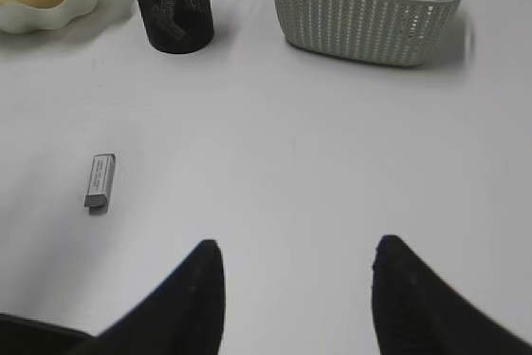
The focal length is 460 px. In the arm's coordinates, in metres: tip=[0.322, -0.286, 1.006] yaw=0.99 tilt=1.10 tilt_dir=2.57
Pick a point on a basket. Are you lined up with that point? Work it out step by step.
Basket: at (365, 16)
Where the gripper would land if lowered straight down: below the picture
Offset right in the picture ≈ 0.068 m
Offset up in the picture ≈ 0.359 m
Picture right, in the arm's axes = (cos(yaw), sin(yaw)) = (cos(0.99), sin(0.99)) = (0.549, 0.836)
Picture up, in the arm's axes = (-sin(yaw), cos(yaw)) = (-0.836, 0.549)
Move = offset right * picture right + offset up * picture up = 0.068 * (0.549, 0.836) + 0.359 * (-0.836, 0.549) = (-0.263, 0.254) m
New position = tip + move = (0.322, -0.286) + (-0.263, 0.254) = (0.059, -0.032) m
Distance to move = sqrt((-0.263)^2 + 0.254^2) = 0.366 m
Lined up (within 0.02 m)? 0.366 >= 0.02, so no
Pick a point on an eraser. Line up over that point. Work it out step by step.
Eraser: at (100, 181)
Where the gripper would land if lowered straight down: below the picture
Offset right in the picture ≈ -0.169 m
Offset up in the picture ≈ 0.193 m
Picture right, in the arm's axes = (cos(yaw), sin(yaw)) = (cos(0.99), sin(0.99)) = (0.549, 0.836)
Picture up, in the arm's axes = (-sin(yaw), cos(yaw)) = (-0.836, 0.549)
Move = offset right * picture right + offset up * picture up = -0.169 * (0.549, 0.836) + 0.193 * (-0.836, 0.549) = (-0.254, -0.035) m
New position = tip + move = (0.322, -0.286) + (-0.254, -0.035) = (0.068, -0.321) m
Distance to move = sqrt((-0.254)^2 + (-0.035)^2) = 0.256 m
Already lined up (within 0.02 m)? 0.256 >= 0.02, so no
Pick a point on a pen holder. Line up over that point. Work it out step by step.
Pen holder: at (173, 10)
Where the gripper would land if lowered straight down: below the picture
Offset right in the picture ≈ -0.128 m
Offset up in the picture ≈ 0.386 m
Picture right, in the arm's axes = (cos(yaw), sin(yaw)) = (cos(0.99), sin(0.99)) = (0.549, 0.836)
Picture up, in the arm's axes = (-sin(yaw), cos(yaw)) = (-0.836, 0.549)
Move = offset right * picture right + offset up * picture up = -0.128 * (0.549, 0.836) + 0.386 * (-0.836, 0.549) = (-0.393, 0.105) m
New position = tip + move = (0.322, -0.286) + (-0.393, 0.105) = (-0.071, -0.181) m
Distance to move = sqrt((-0.393)^2 + 0.105^2) = 0.407 m
Already lined up (within 0.02 m)? 0.407 >= 0.02, so no
